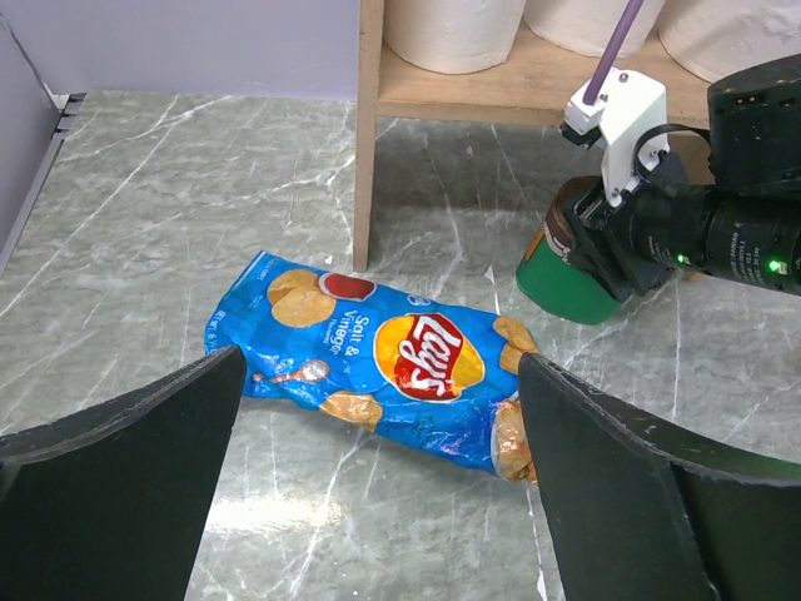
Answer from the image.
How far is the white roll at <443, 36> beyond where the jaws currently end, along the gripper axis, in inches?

Around 11.3 in to go.

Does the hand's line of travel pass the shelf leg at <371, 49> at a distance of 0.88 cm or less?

no

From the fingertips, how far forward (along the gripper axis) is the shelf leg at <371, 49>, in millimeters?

Around 244 mm forward.

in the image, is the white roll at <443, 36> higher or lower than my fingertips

In the image, the white roll at <443, 36> appears higher than the fingertips.

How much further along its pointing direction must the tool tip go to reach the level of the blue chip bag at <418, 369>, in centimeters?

13.0 cm from the fingertips.

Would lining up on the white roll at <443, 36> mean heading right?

yes

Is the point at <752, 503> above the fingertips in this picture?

No.

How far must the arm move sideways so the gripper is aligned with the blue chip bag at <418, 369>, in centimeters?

From here, 2.0 cm right.

